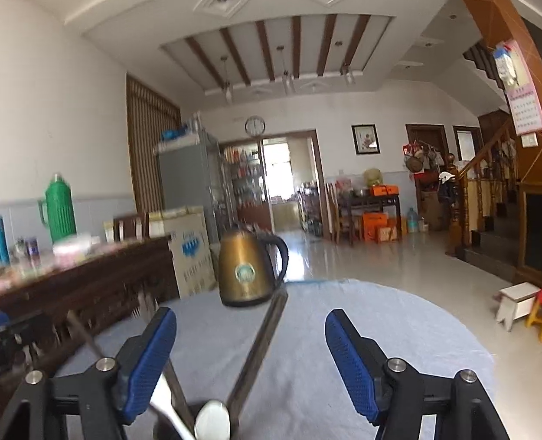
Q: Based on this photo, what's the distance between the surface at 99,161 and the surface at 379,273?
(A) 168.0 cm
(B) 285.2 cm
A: (B)
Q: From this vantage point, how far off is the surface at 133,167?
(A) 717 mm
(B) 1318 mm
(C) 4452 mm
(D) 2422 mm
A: (D)
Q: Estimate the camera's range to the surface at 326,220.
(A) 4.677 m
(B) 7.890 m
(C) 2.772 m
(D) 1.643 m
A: (A)
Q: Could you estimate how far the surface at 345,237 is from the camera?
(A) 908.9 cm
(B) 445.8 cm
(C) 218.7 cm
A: (B)
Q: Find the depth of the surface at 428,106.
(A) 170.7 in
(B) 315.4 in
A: (A)
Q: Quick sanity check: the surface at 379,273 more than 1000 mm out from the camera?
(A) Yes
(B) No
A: (A)
